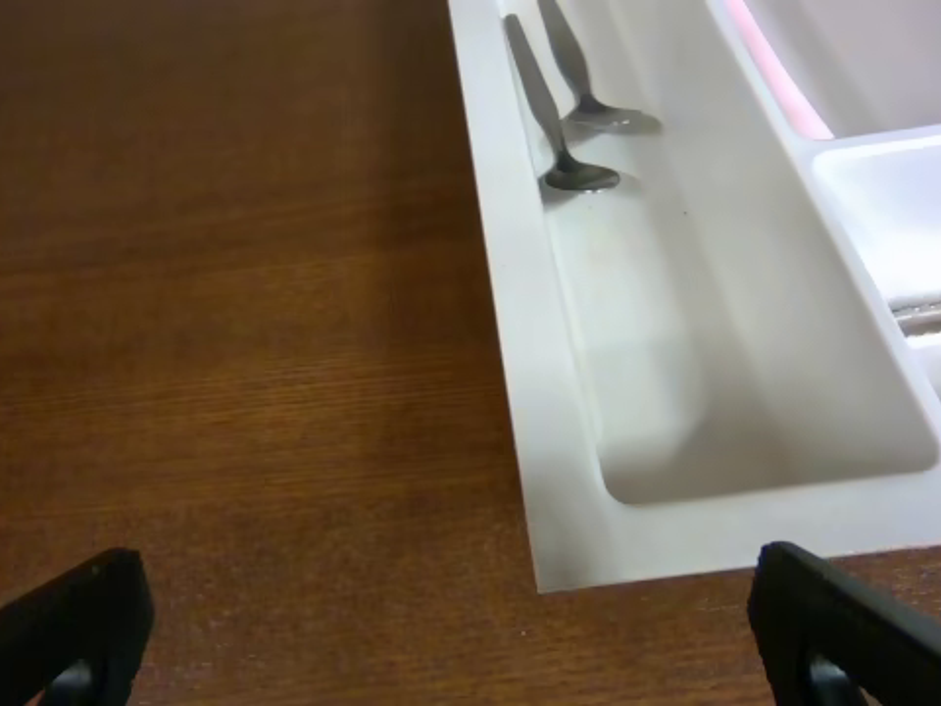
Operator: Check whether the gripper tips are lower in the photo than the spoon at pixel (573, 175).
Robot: yes
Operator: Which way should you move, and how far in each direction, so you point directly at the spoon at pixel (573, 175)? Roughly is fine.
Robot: right: 46 millimetres, up: 25 millimetres
